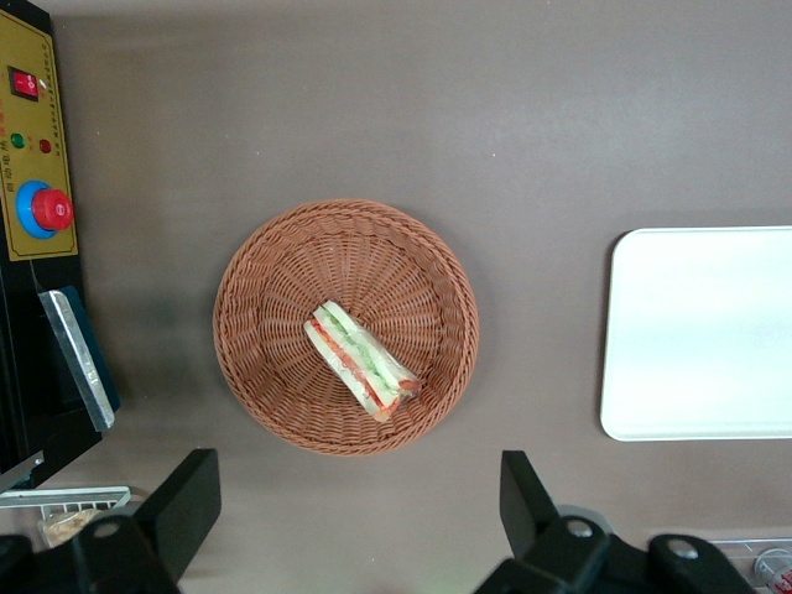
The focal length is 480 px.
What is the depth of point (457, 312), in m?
0.532
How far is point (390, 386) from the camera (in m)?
0.476
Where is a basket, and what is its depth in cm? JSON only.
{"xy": [267, 267], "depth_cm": 55.1}
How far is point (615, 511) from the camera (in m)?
0.633
